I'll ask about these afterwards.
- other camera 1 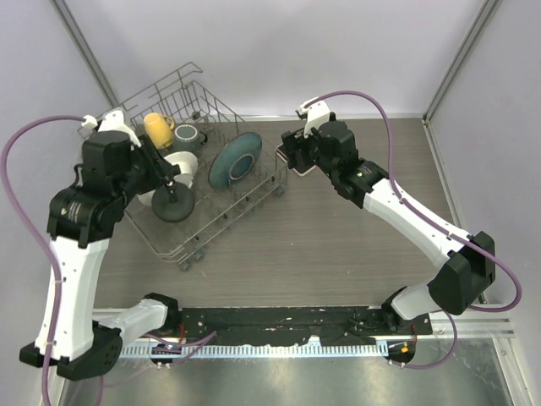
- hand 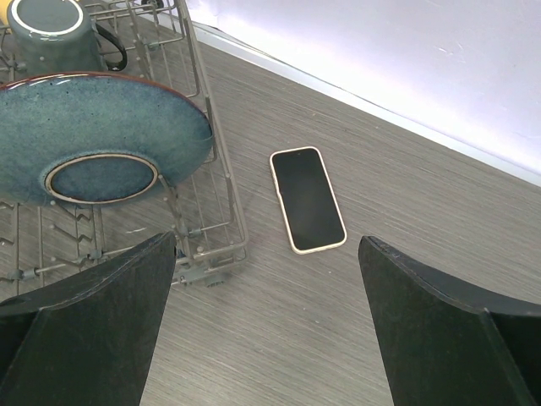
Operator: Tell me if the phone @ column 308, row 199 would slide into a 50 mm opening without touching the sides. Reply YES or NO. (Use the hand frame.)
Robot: NO
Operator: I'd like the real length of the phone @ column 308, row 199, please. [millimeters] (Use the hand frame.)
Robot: ~152 mm
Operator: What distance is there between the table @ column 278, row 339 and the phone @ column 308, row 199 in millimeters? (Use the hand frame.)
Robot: ~183 mm
